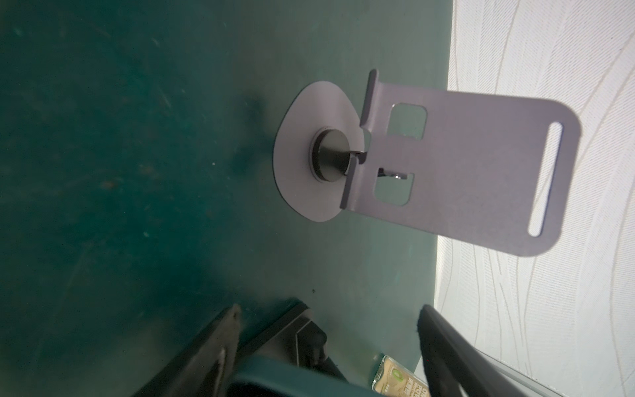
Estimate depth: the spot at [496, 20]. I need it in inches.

About 11.0 in

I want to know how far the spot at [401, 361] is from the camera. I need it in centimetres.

About 37.7 cm

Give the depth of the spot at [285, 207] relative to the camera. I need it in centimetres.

About 13.4 cm

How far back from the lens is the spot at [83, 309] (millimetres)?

About 75 mm

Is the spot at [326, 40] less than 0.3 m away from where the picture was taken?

Yes

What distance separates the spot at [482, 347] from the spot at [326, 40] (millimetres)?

About 641 mm

